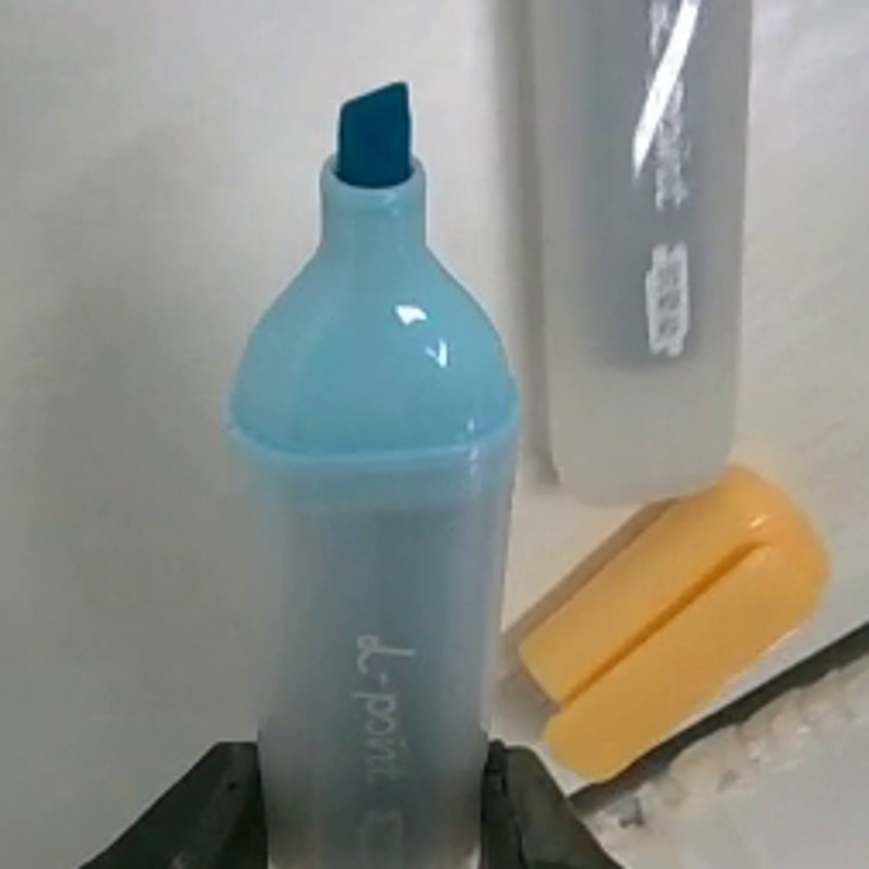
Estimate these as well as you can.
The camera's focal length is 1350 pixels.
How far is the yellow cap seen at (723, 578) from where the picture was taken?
about 0.174 meters

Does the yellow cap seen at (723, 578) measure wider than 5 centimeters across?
no

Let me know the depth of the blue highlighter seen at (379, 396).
about 0.100 meters

